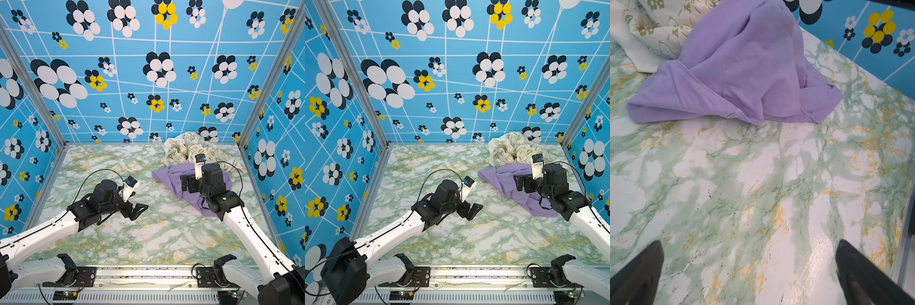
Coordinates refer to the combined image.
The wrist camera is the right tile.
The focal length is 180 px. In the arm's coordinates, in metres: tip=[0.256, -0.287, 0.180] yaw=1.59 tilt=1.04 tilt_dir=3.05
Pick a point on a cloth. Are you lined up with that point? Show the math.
Cloth: pixel (731, 77)
Where the gripper would land, going straight down: (723, 260)
Gap right in the image ~ -0.009 m, after correcting for the viewing angle (in raw pixels, the point is right of the landing spot)
Gap up in the image ~ 0.217 m
Image right, in the arm's axes = (cos(yaw), sin(yaw)) = (cos(1.59), sin(1.59)) = (-0.019, 1.000)
Image up, in the arm's axes = (-sin(yaw), cos(yaw)) = (-1.000, -0.019)
Move = gap right * image right + gap up * image up = -0.009 * (-0.019, 1.000) + 0.217 * (-1.000, -0.019) = (-0.217, -0.013) m
Goal = tip + move = (0.256, -0.287) + (-0.217, -0.013) = (0.039, -0.300) m
Length of the move = sqrt((-0.217)**2 + (-0.013)**2) = 0.217 m
Lined up (within 0.02 m)? 0.217 >= 0.02, so no
